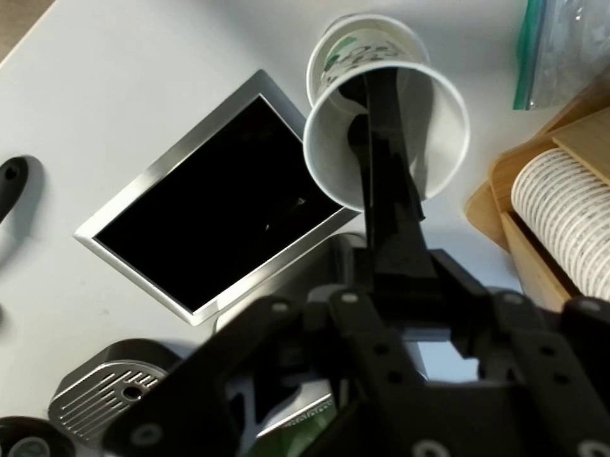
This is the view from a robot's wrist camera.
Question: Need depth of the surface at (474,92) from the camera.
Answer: Depth: 44.9 centimeters.

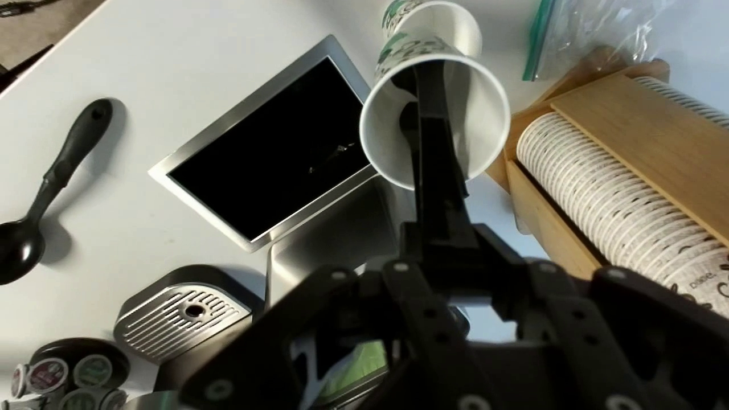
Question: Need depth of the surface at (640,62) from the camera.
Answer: Depth: 51.5 centimeters.

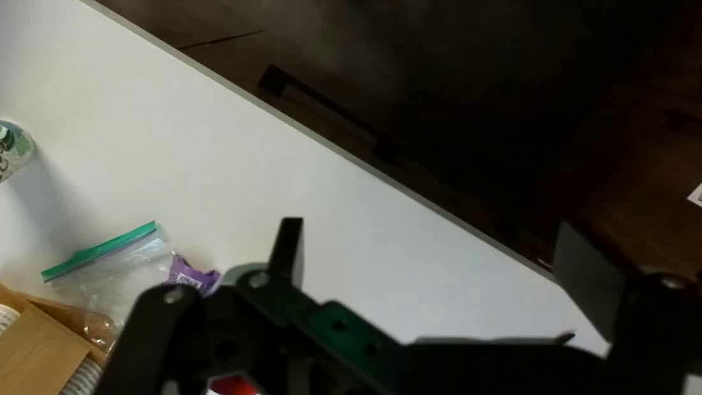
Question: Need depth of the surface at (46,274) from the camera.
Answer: Depth: 60.3 centimeters.

